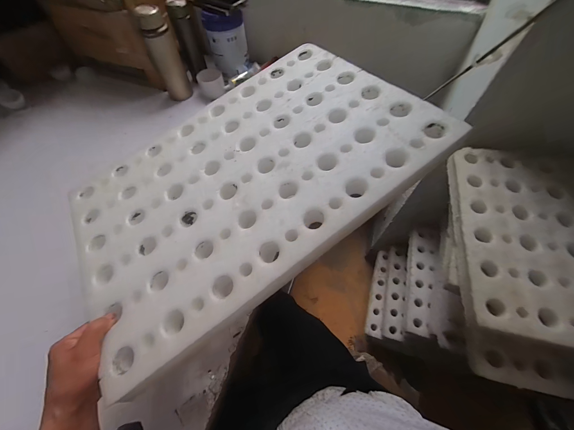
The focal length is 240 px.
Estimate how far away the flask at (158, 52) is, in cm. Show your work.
Opposite edges: (144, 4), (182, 101)
Physical size ≈ 31.6 cm
Size in pixels = √((182 − 144)² + (101 − 4)²) = 104 px
Depth = focal length × physical size / size in pixels = 240 × 31.6 / 104 = 72.9 cm
